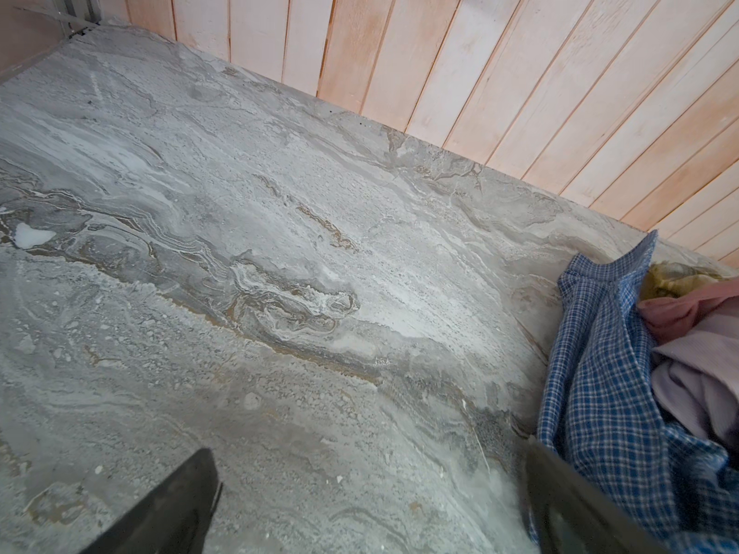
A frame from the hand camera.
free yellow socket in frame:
No.
pixel of the bare marble-grey tabletop:
271,287
pixel 278,189 z-depth:
30.0 cm.
